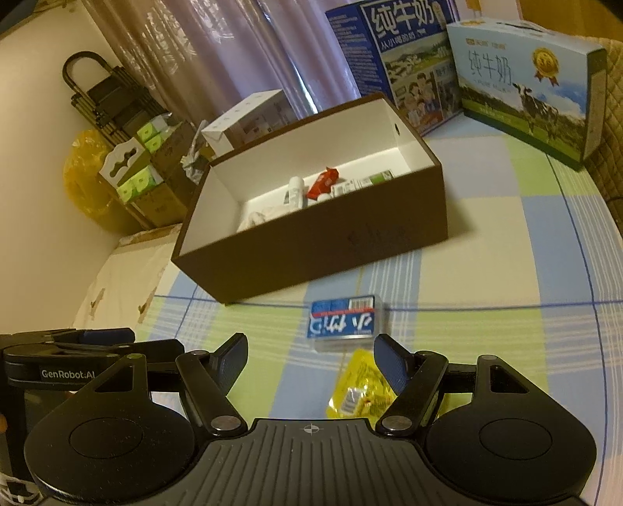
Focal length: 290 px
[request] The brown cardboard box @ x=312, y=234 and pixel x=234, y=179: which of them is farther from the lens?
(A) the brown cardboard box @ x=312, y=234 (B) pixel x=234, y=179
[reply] B
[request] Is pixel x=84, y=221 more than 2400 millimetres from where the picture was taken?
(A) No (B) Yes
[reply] A
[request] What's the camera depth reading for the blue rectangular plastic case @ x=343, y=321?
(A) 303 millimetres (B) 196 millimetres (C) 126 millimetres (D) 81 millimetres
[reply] A
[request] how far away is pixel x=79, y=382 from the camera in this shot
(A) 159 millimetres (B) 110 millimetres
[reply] B
